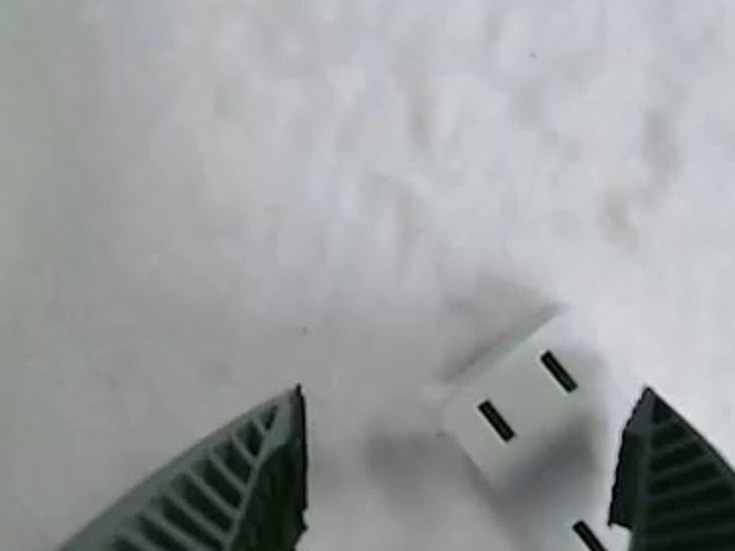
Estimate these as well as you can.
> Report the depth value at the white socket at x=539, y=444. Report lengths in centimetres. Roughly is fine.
About 15 cm
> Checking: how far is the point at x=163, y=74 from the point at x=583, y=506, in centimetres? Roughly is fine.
About 12 cm
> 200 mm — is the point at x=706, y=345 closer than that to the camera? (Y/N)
Y
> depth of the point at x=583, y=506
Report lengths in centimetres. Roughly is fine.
About 15 cm
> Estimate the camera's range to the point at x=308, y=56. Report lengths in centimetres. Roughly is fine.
About 18 cm
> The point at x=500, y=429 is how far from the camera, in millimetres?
About 151 mm
